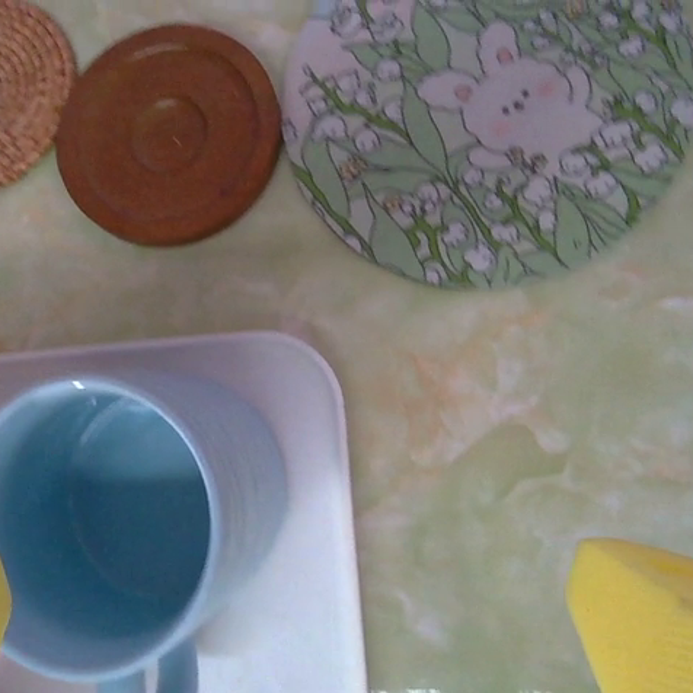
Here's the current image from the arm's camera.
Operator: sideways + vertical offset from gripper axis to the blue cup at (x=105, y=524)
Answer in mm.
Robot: 77 left, 103 down
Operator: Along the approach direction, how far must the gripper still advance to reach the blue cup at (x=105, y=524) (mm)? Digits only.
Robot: 125
